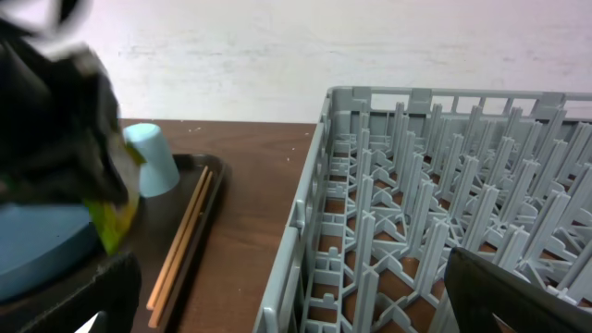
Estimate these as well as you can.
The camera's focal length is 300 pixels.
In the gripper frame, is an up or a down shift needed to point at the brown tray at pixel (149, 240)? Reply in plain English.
For pointing at the brown tray at pixel (149, 240), the required vertical shift in the end effector's frame is down.
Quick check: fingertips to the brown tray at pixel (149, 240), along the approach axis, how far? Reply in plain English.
The gripper's remaining advance to be level with the brown tray is 20.1 cm.
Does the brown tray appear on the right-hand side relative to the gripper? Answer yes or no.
No.
